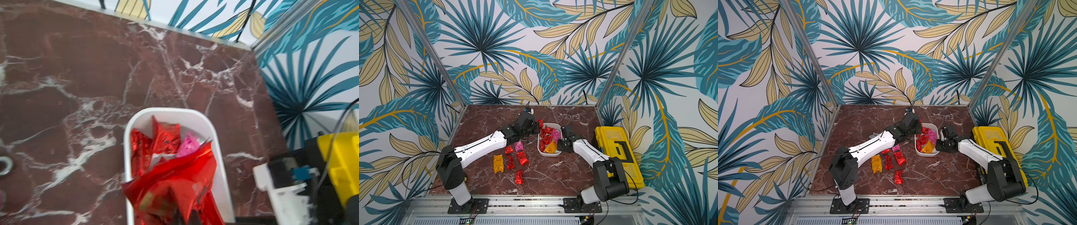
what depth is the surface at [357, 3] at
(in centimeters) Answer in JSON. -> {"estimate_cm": 42.7}
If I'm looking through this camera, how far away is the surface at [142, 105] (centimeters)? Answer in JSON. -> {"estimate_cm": 34.8}
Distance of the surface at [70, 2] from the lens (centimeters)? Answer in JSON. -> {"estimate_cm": 36.9}
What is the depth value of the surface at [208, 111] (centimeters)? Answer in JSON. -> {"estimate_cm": 42.0}
